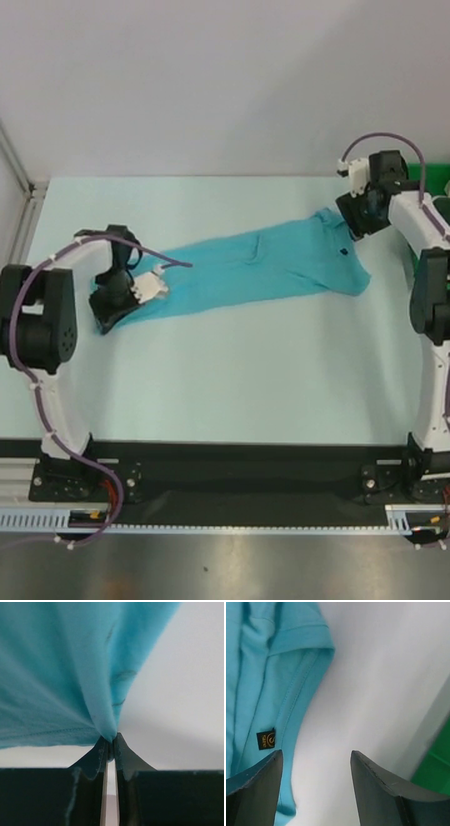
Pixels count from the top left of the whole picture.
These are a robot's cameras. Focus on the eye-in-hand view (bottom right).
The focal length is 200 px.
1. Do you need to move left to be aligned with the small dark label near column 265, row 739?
Yes.
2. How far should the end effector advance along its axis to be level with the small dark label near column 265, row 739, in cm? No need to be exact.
3 centimeters.
